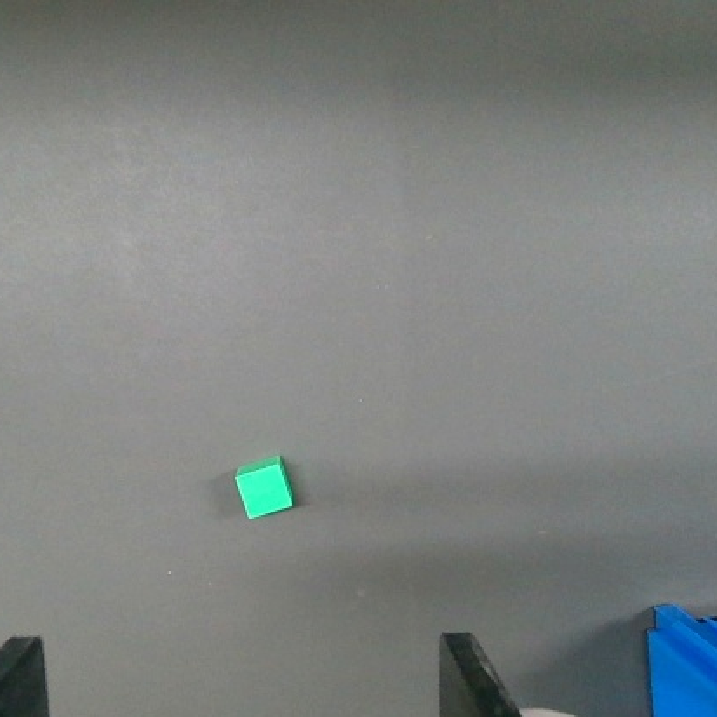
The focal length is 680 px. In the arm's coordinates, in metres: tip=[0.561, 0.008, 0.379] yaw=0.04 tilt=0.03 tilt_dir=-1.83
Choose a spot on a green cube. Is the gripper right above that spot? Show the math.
Green cube: pixel (260, 479)
Going straight down, the gripper lands at: (279, 446)
Error right in the image ~ -0.014 m
Error up in the image ~ -0.020 m
Image right, in the arm's axes = (cos(yaw), sin(yaw)) = (cos(0.04), sin(0.04)) = (0.999, 0.040)
Image up, in the arm's axes = (-sin(yaw), cos(yaw)) = (-0.040, 0.999)
Move = error right * image right + error up * image up = -0.014 * (0.999, 0.040) + (-0.020) * (-0.040, 0.999) = (-0.013, -0.021) m
Target = tip + move = (0.561, 0.008) + (-0.013, -0.021) = (0.548, -0.013) m
Distance to move = sqrt((-0.013)**2 + (-0.021)**2) = 0.025 m
Lined up (within 0.02 m)? 0.025 >= 0.02, so no
